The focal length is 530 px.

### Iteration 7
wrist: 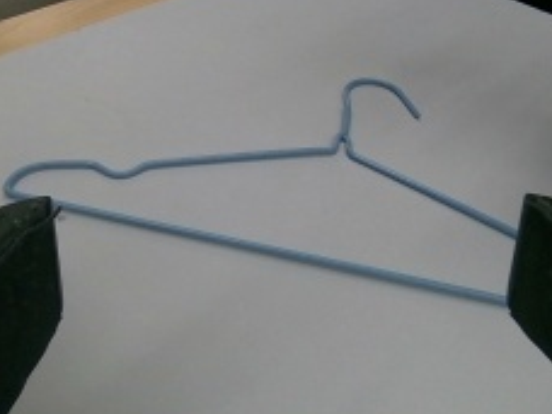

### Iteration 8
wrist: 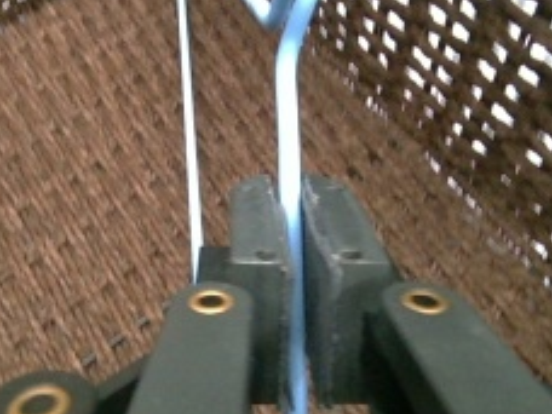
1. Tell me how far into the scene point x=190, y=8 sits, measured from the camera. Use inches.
10.7 in
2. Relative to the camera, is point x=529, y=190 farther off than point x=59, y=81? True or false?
false
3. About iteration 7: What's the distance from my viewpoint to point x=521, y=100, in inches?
17.2 in
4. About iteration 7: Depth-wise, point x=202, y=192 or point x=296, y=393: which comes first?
point x=296, y=393
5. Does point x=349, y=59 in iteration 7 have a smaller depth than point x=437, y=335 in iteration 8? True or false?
false
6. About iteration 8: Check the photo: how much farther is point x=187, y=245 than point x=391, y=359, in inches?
5.9 in
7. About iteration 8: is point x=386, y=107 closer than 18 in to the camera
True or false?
true
